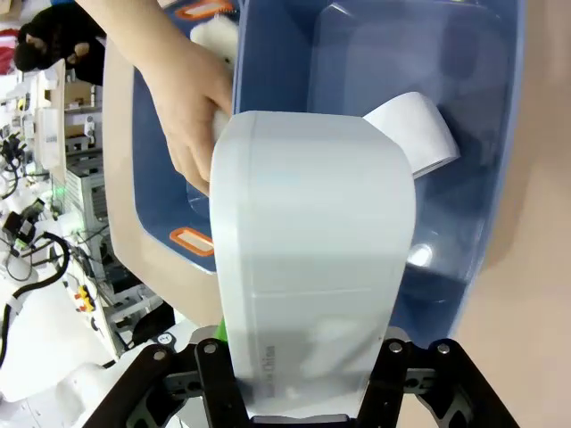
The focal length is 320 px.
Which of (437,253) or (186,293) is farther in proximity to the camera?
(186,293)

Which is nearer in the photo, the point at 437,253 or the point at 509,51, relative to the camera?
the point at 509,51

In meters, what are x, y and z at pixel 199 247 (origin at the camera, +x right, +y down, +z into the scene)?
(-0.102, 0.032, 0.371)

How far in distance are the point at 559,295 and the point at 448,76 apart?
0.672ft

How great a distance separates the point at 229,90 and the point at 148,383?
0.775 feet

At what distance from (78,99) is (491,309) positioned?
3869mm

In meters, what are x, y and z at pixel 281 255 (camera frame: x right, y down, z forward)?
(-0.001, 0.008, 0.073)

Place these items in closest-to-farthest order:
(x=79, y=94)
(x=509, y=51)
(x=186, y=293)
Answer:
(x=509, y=51) < (x=186, y=293) < (x=79, y=94)

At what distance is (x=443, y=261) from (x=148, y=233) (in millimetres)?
347

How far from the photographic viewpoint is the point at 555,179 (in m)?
0.184

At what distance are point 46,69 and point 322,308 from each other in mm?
1815

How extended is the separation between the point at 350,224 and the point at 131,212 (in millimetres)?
684

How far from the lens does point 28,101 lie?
5.401 ft

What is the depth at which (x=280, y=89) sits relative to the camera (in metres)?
0.273

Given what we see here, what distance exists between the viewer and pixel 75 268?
1.823m

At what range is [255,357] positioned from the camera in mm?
91

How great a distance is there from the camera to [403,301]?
0.275 metres

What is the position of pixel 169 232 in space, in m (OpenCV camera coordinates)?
(-0.151, 0.015, 0.398)

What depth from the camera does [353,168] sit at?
2.85 inches

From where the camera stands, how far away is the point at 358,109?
0.277 metres

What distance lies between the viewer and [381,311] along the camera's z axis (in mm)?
85

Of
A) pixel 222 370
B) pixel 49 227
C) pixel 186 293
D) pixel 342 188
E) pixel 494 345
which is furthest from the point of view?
pixel 49 227
